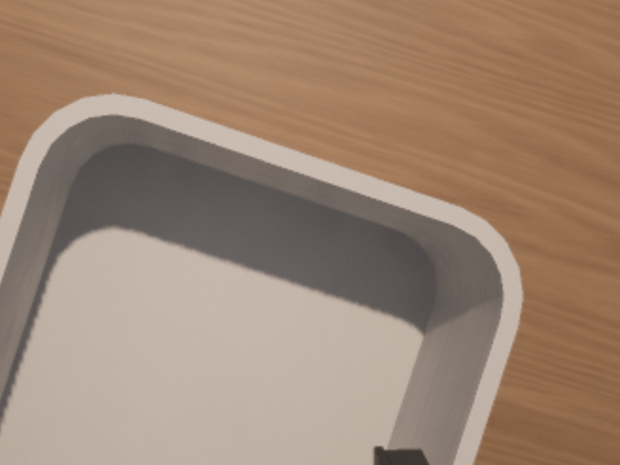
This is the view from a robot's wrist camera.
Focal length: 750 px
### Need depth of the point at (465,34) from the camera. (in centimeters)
20.6 centimeters

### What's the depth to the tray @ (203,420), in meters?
0.190 meters

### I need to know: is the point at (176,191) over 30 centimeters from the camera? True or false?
false

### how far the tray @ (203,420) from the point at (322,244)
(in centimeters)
5.5 centimeters

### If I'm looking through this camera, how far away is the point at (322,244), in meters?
0.196 meters

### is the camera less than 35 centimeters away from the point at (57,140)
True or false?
true

